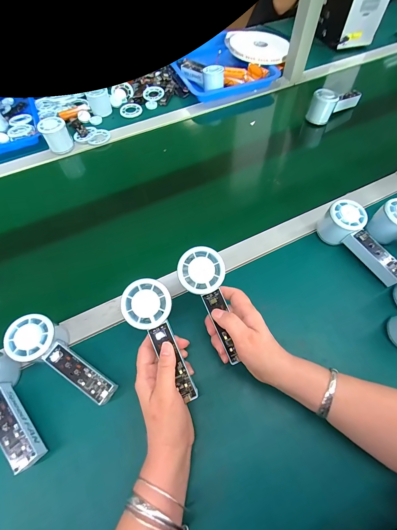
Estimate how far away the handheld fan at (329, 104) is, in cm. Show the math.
Opposite edges: (305, 119), (361, 93)
Real size: about 15.0 cm
Apparent size = sqrt((361 - 305)^2 + (119 - 93)^2) = 62 px
Focal length: about 260 px
Distance = focal length * real size / apparent size = 260 * 15.0 / 62 = 62.9 cm
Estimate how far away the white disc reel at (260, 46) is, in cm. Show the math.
Opposite edges: (224, 40), (287, 53)
Real size: about 18.5 cm
Apparent size = sqrt((287 - 224)^2 + (53 - 40)^2) = 64 px
Distance = focal length * real size / apparent size = 260 * 18.5 / 64 = 75.2 cm
